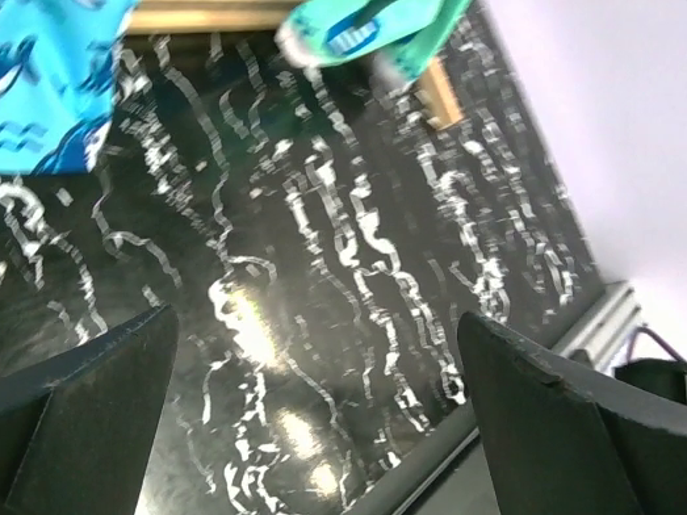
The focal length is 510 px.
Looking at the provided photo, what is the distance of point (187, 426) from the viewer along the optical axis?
0.33m

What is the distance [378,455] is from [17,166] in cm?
34.1

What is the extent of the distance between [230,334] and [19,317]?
0.443 feet

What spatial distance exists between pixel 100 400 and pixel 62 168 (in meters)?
0.27

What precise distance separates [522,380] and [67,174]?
0.32 metres

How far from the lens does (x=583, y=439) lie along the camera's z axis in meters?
0.08

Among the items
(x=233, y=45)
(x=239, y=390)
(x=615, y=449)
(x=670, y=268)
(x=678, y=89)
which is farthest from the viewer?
(x=670, y=268)

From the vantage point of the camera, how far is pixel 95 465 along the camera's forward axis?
98 mm

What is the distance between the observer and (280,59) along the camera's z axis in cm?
46.4

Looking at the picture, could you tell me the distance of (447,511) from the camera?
0.46 metres

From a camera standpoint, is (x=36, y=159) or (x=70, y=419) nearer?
(x=70, y=419)

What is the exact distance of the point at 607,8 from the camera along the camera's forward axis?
2.292 feet

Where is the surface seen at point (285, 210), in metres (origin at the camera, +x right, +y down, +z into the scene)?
(-0.048, -0.039, 0.427)

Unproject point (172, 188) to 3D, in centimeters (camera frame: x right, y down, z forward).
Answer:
(-12.4, -5.0, 36.7)

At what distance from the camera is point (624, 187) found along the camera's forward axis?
762mm

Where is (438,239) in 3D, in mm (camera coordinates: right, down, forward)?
(99, -19, 542)

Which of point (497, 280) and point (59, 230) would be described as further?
point (497, 280)

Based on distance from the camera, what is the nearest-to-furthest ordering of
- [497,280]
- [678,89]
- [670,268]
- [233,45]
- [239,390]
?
[239,390]
[233,45]
[497,280]
[678,89]
[670,268]

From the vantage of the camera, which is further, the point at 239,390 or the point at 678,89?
the point at 678,89

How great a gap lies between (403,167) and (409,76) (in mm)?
90

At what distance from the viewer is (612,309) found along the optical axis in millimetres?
755

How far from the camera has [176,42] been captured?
398mm

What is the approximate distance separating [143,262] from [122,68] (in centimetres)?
14.5
